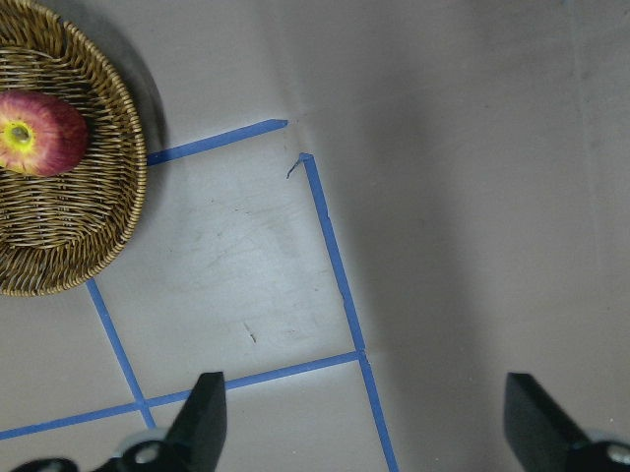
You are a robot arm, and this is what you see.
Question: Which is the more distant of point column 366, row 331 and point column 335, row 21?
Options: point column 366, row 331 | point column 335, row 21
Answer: point column 366, row 331

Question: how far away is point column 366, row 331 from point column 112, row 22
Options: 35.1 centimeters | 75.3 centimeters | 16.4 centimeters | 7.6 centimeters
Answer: 35.1 centimeters

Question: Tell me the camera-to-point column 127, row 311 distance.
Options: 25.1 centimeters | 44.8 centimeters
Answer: 44.8 centimeters

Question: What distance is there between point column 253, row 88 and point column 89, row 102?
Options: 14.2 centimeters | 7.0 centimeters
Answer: 14.2 centimeters

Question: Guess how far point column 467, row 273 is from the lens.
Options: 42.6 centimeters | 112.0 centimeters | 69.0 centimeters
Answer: 42.6 centimeters

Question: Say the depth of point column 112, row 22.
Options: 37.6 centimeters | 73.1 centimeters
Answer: 37.6 centimeters

